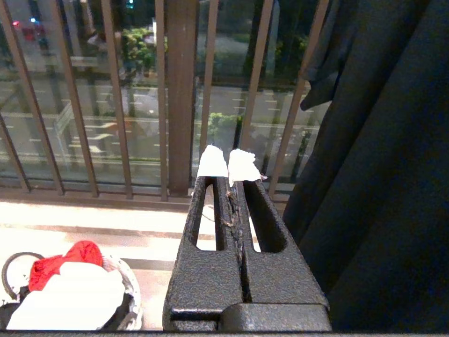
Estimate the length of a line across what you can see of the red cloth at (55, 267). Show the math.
Actual size ~ 20.8 cm
Edge pixels: (29, 278), (99, 250)
Size in pixels = sqrt((99 - 29)**2 + (278 - 250)**2) = 75 px
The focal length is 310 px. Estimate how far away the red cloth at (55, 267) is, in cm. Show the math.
Distance = focal length * actual size / size in pixels = 310 * 20.8 / 75 = 86.0 cm
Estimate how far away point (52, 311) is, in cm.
72.0
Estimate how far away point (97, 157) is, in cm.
104.7
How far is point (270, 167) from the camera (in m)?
1.046
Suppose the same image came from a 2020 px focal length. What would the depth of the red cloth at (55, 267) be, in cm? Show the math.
Distance = focal length * actual size / size in pixels = 2020 * 20.8 / 75 = 560.2 cm
